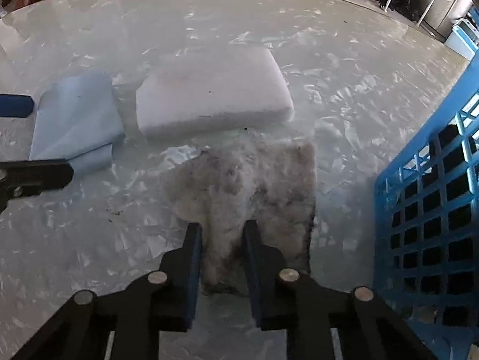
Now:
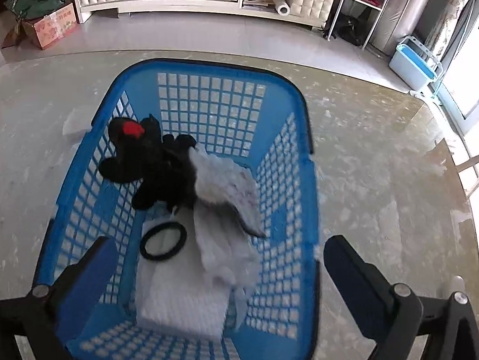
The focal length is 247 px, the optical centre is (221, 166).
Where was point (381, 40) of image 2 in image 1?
[435, 19]
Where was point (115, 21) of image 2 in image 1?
out of view
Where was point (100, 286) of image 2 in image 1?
on the gripper
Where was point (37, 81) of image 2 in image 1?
[55, 24]
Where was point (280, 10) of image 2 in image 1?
out of view
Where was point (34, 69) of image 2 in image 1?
[50, 9]
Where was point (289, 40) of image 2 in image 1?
[349, 6]
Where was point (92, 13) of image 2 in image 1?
out of view
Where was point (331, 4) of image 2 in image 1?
out of view
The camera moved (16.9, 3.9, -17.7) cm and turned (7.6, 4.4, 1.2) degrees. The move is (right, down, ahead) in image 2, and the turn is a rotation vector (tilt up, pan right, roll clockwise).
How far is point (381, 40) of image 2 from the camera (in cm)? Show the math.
In image 1: (435, 19)
Lens distortion: too large to triangulate
Estimated depth ≈ 129.9 cm
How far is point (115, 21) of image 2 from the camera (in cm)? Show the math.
In image 1: out of view, so can't triangulate
Estimated depth ≈ 130.8 cm
